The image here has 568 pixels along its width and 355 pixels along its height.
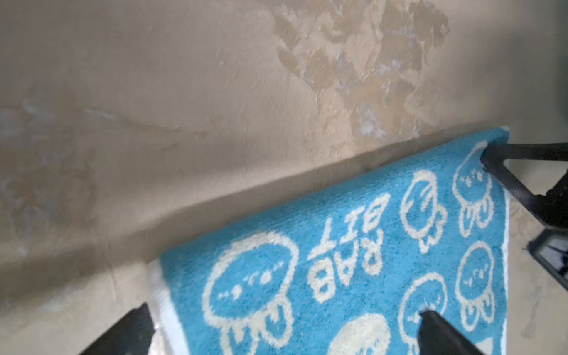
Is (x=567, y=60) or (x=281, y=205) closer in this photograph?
(x=281, y=205)

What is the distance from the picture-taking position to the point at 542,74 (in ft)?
0.802

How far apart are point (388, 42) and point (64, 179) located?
0.558ft

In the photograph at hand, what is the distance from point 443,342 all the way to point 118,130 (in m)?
0.128

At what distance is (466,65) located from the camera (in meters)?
0.196

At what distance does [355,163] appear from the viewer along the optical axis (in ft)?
0.530

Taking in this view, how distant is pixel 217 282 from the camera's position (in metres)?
0.125

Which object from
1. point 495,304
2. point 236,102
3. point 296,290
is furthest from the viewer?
point 495,304

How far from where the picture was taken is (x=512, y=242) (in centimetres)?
25.9

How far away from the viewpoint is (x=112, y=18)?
0.101m

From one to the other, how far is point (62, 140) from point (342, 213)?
12.8cm

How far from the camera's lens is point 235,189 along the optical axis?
13.1 cm

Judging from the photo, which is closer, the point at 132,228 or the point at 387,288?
the point at 132,228

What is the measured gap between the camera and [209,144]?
4.84 inches

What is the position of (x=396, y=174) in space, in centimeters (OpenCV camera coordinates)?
(6.8, -0.2, 17.1)

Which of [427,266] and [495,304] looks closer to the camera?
[427,266]

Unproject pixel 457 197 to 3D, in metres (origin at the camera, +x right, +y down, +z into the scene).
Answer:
(0.125, 0.013, 0.201)

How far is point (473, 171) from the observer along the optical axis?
20.8 centimetres

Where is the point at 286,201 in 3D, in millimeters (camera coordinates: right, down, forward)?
(1, 11, 145)

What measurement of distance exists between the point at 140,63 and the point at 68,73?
2.4 centimetres

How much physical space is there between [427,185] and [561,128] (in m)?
0.206

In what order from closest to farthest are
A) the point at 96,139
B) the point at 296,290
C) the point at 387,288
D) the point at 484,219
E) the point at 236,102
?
1. the point at 96,139
2. the point at 236,102
3. the point at 296,290
4. the point at 387,288
5. the point at 484,219

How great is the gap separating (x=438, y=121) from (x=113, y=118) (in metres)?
0.191
